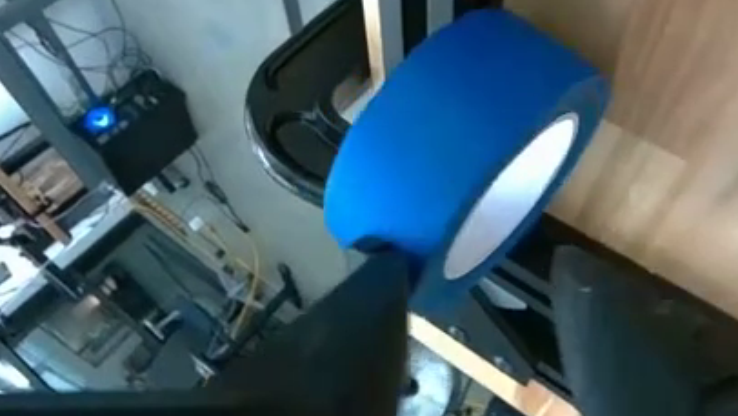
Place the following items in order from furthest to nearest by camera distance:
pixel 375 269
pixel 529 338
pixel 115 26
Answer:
pixel 115 26 > pixel 529 338 > pixel 375 269

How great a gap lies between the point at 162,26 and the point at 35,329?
230.8 centimetres

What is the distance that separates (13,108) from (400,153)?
329.4 centimetres

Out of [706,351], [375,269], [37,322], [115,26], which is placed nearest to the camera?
[706,351]

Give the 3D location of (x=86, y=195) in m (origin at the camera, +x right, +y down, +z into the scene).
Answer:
(-1.415, -0.071, 3.119)

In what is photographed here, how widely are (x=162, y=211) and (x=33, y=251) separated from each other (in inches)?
35.72

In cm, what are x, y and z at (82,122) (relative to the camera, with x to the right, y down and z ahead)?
(-123.7, -37.7, 267.0)

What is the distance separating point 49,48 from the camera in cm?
257.3

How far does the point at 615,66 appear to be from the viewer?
111mm

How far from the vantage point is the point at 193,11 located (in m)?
2.05

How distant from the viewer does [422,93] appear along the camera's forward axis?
0.10 m

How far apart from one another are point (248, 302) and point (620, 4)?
13.836 ft

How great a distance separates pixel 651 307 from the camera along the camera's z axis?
0.08 m

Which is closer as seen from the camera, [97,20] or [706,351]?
[706,351]

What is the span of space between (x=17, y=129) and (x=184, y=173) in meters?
0.81

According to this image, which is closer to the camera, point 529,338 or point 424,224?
point 424,224

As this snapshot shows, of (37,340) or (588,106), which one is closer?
(588,106)

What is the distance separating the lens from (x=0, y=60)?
2433mm

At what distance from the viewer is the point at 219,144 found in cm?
293.1

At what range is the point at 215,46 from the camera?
2.15 metres

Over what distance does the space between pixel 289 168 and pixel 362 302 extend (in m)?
0.08

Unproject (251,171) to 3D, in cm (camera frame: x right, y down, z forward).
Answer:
(-55.4, -17.9, 289.2)

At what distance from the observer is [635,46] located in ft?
0.35
